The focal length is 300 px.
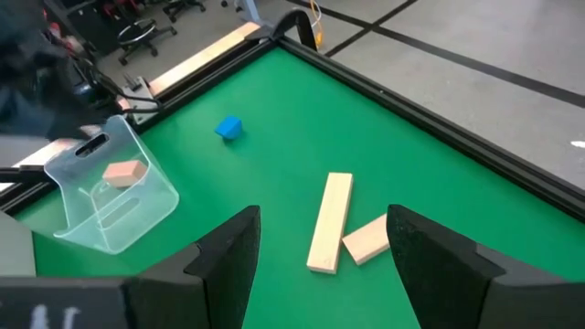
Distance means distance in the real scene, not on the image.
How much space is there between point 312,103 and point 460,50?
1.58 metres

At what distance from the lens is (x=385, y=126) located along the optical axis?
0.41m

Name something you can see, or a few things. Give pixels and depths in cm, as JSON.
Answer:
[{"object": "blue block", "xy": [228, 127], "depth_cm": 47.4}, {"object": "long tan block", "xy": [331, 220], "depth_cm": 32.8}]

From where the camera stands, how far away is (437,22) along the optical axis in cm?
187.5

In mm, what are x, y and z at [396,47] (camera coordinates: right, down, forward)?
(641, -747, 1837)

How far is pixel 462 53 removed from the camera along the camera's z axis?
5.354ft

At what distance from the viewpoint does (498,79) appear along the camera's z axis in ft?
4.74

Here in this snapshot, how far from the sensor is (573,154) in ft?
3.66

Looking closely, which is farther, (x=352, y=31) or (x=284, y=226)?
(x=352, y=31)

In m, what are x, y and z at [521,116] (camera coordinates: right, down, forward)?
(1.001, -0.220, 1.284)

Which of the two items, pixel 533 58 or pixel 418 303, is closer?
pixel 418 303

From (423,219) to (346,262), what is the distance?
9.38 inches

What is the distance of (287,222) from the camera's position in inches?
14.19

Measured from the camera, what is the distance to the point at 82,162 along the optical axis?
0.49m

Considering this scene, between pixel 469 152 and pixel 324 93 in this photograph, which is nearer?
pixel 469 152

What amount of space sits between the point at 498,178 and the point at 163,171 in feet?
1.54

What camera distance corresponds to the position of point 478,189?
31.6 cm

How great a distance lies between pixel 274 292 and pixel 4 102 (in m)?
0.31
